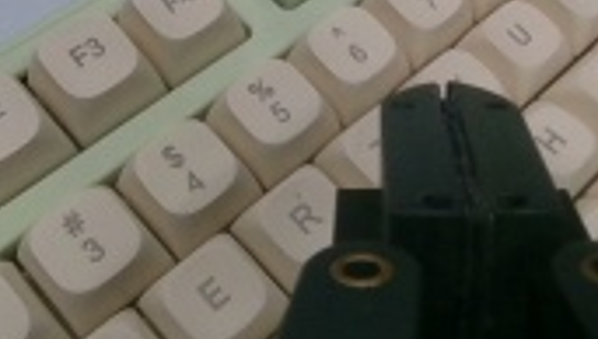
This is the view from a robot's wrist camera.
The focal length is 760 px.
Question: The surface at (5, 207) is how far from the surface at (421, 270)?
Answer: 8.0 centimeters

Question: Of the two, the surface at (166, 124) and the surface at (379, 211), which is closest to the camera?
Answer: the surface at (379, 211)

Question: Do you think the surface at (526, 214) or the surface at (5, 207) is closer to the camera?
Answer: the surface at (526, 214)

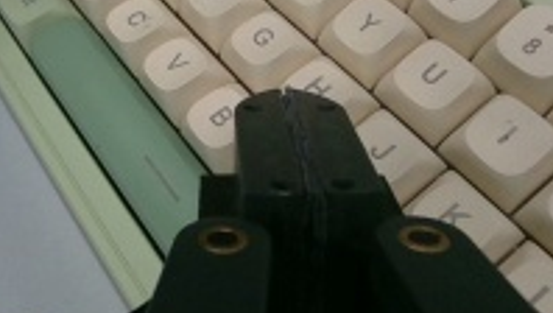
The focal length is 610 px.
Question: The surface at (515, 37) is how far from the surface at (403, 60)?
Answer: 2.2 centimeters

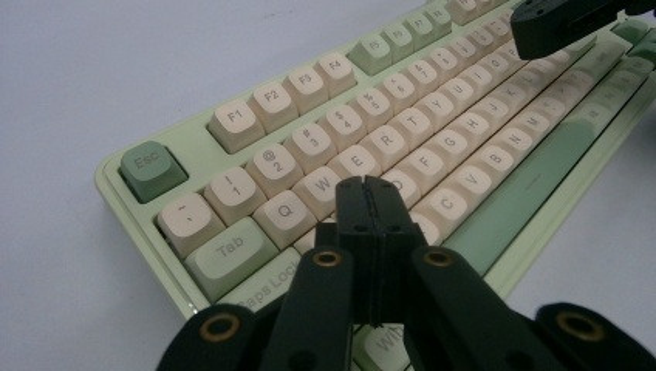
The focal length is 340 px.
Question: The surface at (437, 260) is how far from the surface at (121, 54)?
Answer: 23.2 centimeters

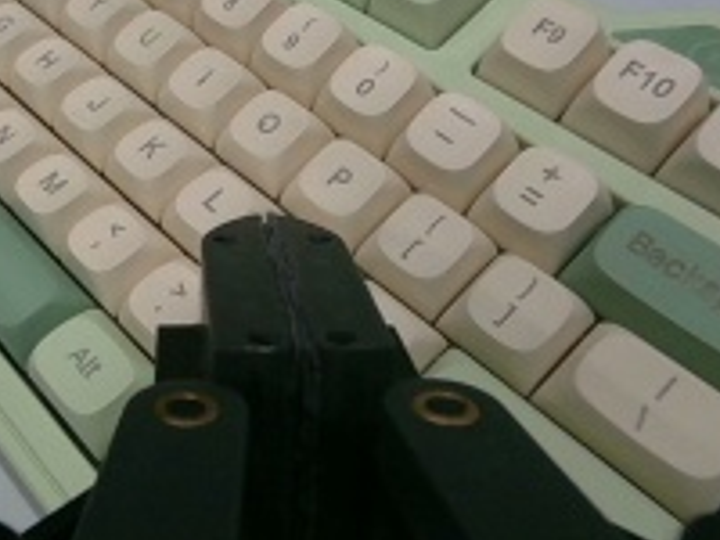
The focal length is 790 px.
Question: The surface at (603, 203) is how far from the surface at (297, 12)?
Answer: 7.0 centimeters

